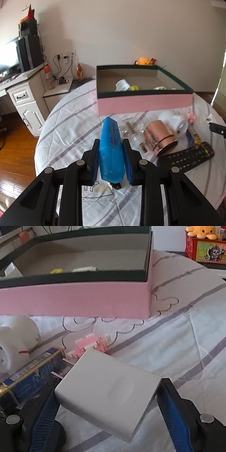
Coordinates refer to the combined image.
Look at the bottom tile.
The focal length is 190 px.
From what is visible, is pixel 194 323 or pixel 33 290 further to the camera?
pixel 33 290

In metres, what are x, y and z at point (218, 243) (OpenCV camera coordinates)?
(0.631, -0.557, 0.922)

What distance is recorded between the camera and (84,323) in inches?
8.73

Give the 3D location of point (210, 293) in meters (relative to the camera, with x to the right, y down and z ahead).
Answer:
(0.135, -0.062, 0.237)

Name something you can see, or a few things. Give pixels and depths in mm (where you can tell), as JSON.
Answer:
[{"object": "pink brick toy", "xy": [89, 344]}, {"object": "white rectangular block", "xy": [108, 395], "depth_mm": 100}]

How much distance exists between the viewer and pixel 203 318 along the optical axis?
20.1 centimetres

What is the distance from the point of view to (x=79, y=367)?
0.366ft

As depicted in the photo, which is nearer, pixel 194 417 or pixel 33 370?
pixel 194 417

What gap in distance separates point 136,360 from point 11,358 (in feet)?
0.37

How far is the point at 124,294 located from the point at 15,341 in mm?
119

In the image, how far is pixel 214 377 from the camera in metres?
0.15

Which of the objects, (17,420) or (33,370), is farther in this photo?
(33,370)

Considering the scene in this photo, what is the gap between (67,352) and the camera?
186mm

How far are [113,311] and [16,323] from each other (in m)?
0.11

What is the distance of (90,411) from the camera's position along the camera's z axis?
0.310 ft

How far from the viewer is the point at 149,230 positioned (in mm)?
344

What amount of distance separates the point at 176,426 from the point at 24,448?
0.07 metres

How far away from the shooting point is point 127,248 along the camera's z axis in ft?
1.25
